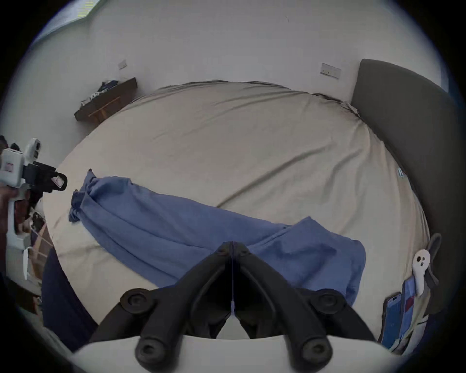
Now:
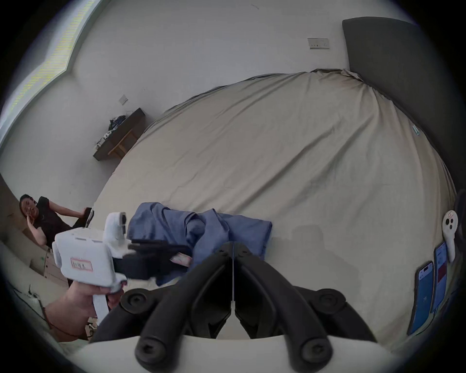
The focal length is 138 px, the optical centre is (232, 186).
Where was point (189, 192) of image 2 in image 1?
[161, 173]
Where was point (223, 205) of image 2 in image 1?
[197, 196]
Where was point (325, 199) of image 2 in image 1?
[307, 211]
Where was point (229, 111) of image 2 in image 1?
[224, 104]
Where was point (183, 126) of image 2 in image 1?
[172, 106]
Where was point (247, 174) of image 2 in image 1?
[229, 168]
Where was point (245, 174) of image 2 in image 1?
[227, 168]
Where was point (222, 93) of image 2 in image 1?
[221, 87]
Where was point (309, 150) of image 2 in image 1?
[297, 161]
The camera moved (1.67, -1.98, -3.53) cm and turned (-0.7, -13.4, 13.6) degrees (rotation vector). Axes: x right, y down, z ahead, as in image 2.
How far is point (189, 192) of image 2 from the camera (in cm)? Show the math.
Same point in image 1: (161, 173)
Lens distortion: too large to triangulate
Depth by eye ≈ 36.5 cm
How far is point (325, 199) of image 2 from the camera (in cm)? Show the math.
Same point in image 1: (307, 211)
Lens distortion: too large to triangulate
Depth by eye ≈ 22.2 cm
